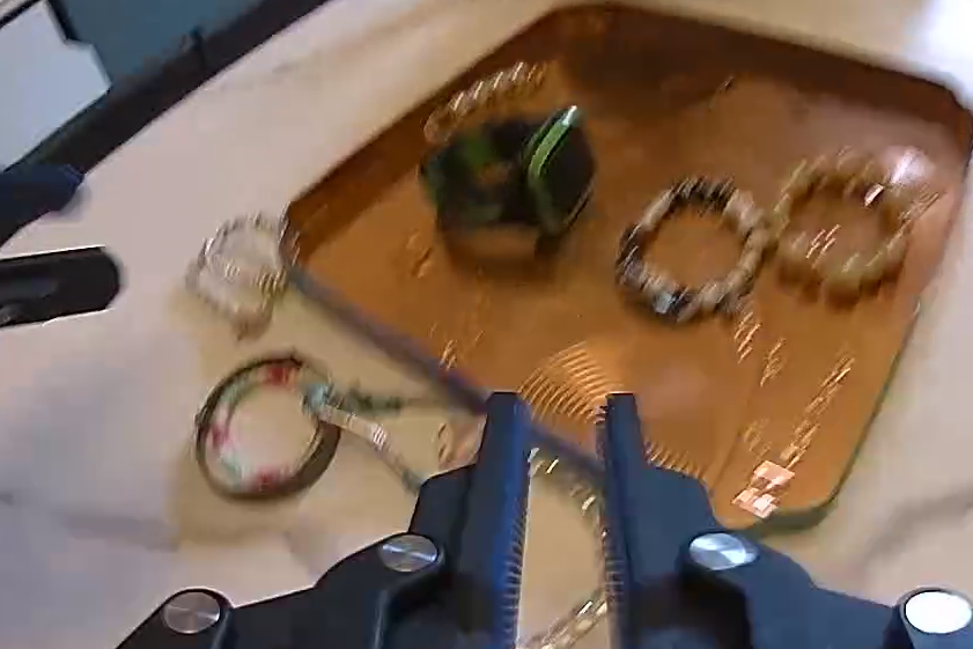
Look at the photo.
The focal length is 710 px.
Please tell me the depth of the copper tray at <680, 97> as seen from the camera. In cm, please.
around 35.7 centimetres
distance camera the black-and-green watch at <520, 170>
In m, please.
around 0.273 metres
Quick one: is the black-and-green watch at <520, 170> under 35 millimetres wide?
no
